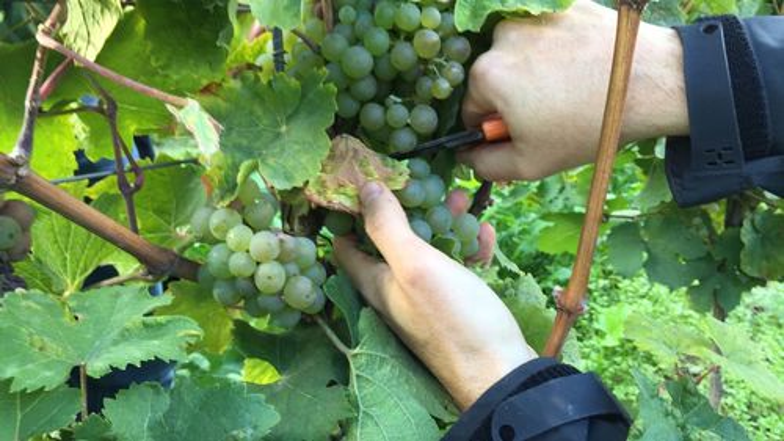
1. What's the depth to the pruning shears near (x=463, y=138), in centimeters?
91.0 cm.
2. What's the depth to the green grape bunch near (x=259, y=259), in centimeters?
83.3 cm.
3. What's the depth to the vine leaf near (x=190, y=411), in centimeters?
76.7 cm.
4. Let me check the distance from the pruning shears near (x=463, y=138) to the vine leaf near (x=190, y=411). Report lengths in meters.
0.268 m.
